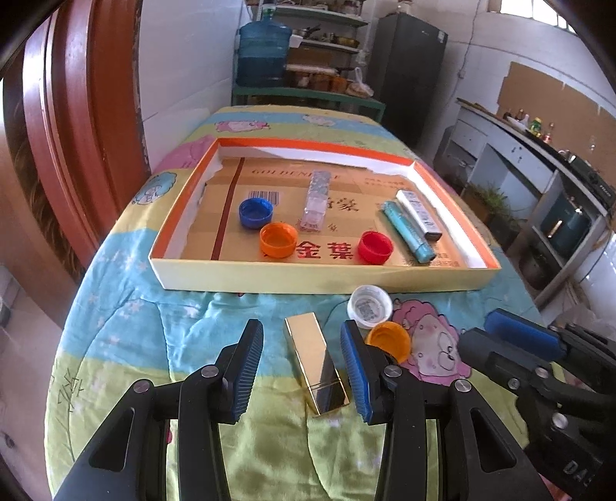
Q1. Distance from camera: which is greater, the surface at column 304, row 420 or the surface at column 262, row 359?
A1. surface at column 262, row 359

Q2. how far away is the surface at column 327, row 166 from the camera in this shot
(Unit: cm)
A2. 31.6

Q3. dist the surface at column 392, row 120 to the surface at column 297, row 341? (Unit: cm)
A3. 243.0

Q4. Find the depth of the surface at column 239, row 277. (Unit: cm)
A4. 14.8

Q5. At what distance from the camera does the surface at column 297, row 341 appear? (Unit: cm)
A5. 13.0

